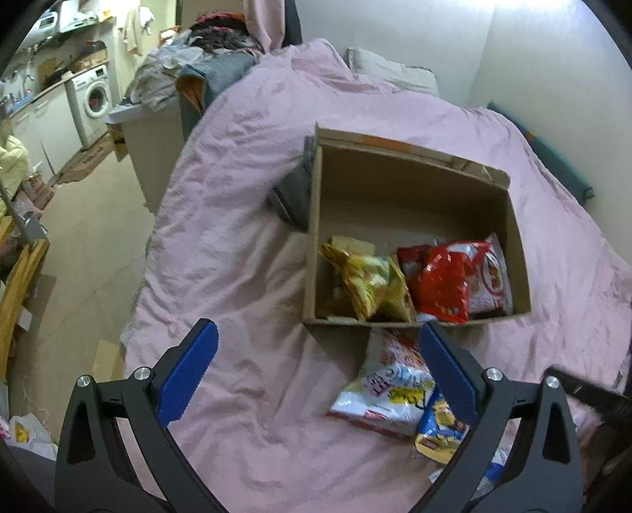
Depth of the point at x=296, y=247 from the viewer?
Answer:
The z-distance from the camera to the point at x=296, y=247 is 32.8 cm.
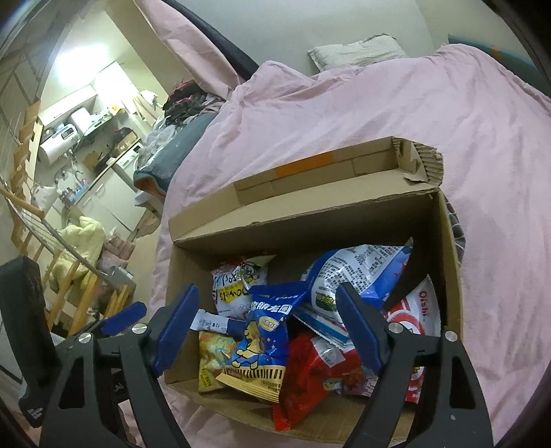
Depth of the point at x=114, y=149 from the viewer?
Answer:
The z-distance from the camera to the point at x=114, y=149 is 211.8 cm.
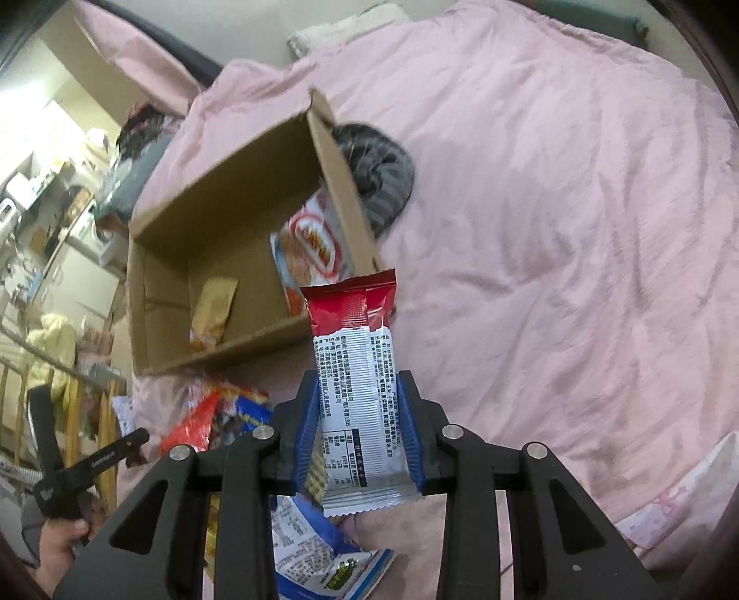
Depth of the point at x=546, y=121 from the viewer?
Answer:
The z-distance from the camera to the point at x=546, y=121 is 25.5 cm.
